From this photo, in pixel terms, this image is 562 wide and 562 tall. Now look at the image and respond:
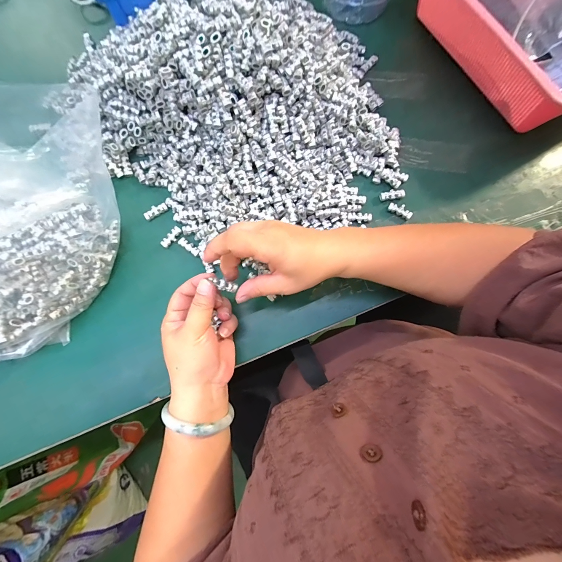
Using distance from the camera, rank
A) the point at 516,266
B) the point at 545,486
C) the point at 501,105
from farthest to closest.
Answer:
the point at 501,105, the point at 516,266, the point at 545,486

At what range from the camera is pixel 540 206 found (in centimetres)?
36.1

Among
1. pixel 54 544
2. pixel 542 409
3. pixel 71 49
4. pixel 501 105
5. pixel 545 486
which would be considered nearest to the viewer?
pixel 545 486

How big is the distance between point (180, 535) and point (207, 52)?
0.474m

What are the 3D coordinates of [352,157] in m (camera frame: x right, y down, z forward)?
(0.092, -0.158, 0.355)

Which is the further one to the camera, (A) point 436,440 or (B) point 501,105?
(B) point 501,105

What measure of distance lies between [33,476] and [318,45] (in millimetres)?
857

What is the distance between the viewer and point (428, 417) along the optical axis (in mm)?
180

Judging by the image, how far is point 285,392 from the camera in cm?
34.6

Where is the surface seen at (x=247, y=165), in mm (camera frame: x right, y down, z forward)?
(-42, -146, 351)

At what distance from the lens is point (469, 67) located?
14.78 inches

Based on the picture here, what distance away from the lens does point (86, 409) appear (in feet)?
1.025

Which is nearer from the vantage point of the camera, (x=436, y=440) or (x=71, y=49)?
(x=436, y=440)

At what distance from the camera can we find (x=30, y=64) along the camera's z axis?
1.401ft

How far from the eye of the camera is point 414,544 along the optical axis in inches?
5.66

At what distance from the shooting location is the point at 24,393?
1.053ft

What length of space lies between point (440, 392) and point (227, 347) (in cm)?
19.4

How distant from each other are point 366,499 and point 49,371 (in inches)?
14.08

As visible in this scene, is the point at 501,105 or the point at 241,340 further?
the point at 501,105

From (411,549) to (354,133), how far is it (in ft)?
1.262

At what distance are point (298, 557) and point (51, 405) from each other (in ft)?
1.044

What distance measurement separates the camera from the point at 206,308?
0.862 feet

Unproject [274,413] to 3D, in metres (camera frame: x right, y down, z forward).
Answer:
(-0.007, 0.125, 0.261)
